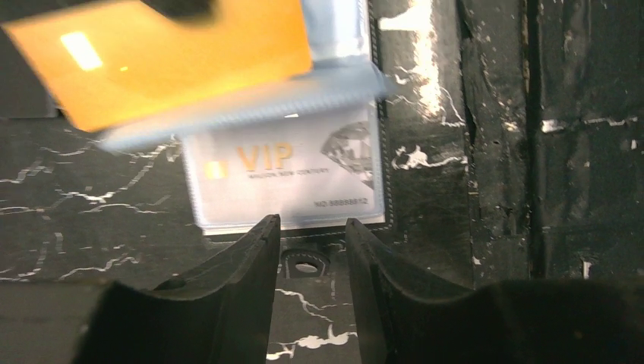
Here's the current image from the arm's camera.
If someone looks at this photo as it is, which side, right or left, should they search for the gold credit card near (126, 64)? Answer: left
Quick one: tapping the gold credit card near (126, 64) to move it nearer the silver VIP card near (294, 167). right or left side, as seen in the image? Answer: left
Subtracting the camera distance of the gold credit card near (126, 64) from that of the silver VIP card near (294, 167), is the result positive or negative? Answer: positive
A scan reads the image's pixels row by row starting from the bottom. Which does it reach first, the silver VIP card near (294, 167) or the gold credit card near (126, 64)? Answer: the silver VIP card
